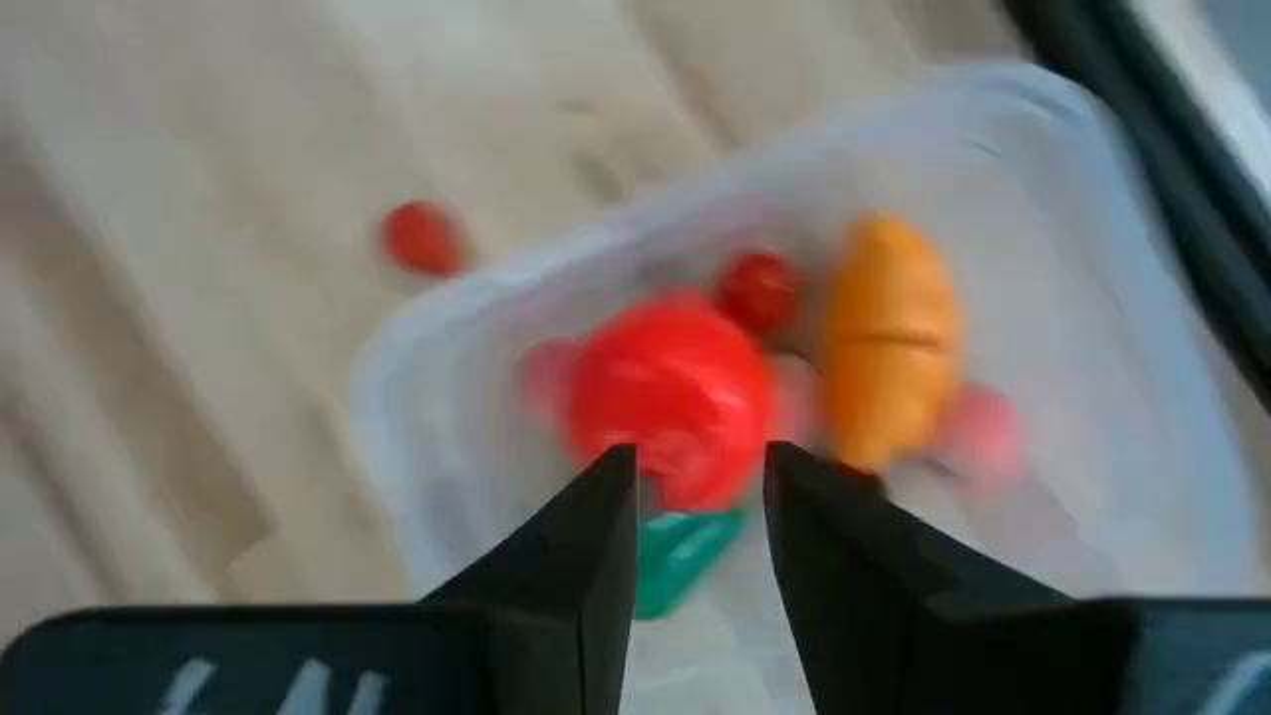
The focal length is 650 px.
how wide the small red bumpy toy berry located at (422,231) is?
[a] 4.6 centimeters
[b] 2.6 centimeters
[b]
